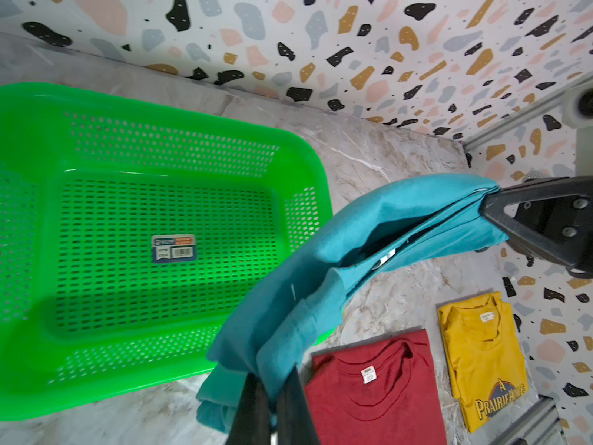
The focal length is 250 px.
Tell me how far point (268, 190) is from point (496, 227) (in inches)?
11.70

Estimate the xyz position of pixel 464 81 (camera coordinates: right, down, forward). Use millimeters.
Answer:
(374, -296, 598)

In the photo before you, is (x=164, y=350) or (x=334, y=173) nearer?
(x=164, y=350)

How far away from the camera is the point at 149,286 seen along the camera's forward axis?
0.963 feet

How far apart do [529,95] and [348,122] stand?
1.681 feet

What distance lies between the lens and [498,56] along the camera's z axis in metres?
0.55

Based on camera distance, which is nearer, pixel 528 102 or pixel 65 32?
pixel 65 32

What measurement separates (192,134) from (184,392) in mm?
295

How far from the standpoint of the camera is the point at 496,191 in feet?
0.70

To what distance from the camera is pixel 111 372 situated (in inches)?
7.88

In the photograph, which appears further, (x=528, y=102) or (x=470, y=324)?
(x=528, y=102)

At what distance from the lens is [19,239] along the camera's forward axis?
225 millimetres

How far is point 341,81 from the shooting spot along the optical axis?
1.699 ft

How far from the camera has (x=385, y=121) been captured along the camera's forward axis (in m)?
0.68

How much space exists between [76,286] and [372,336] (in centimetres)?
45.1

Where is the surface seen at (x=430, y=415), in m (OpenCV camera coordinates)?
(0.245, 0.334, 0.473)

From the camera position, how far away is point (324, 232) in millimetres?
107
